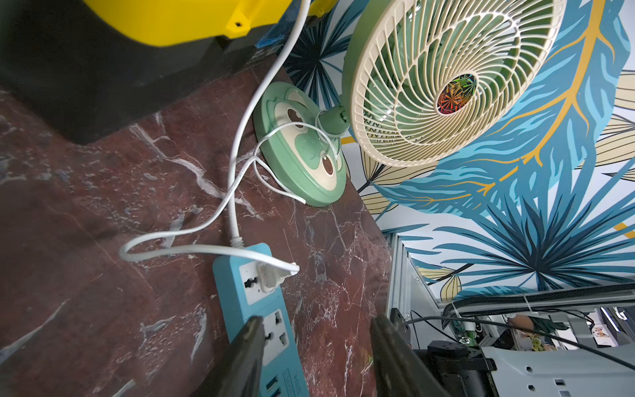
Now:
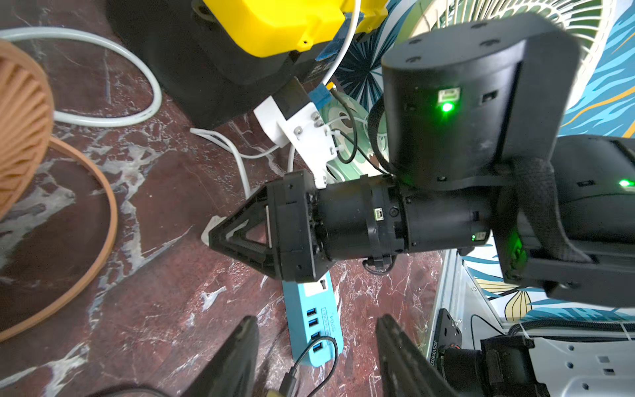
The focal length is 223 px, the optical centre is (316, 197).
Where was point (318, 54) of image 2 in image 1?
[258, 40]
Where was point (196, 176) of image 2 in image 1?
[71, 217]
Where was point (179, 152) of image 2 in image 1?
[31, 181]
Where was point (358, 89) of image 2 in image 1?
[306, 78]
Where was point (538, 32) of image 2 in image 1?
moved
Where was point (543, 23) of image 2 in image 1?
moved
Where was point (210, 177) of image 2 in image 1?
[99, 216]
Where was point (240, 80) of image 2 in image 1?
[123, 80]
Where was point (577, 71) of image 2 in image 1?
moved
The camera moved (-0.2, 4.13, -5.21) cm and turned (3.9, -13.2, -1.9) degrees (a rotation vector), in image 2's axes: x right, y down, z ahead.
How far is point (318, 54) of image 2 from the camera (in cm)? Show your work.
Match in image 1: (258, 40)
Lens distortion: small, but non-square pixels can throw off triangulation
Depth by eye ≈ 27.1 cm
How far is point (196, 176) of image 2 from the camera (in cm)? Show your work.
Match in image 1: (71, 217)
Lens distortion: small
Without the rotation = (71, 217) rotated by (-3.9, 13.2, 1.9) degrees = (161, 221)
Disparity in y = 221 - 176 = 45 px
Pixels from centre = 221 - 197 = 24 px
Depth = (focal length * move down - pixels from centre * move ahead) / disparity = (223 * 4.13 - 24 * (-5.21)) / 45 = (920.99 - (-125.04)) / 45 = 1046.03 / 45 = 23.2 cm
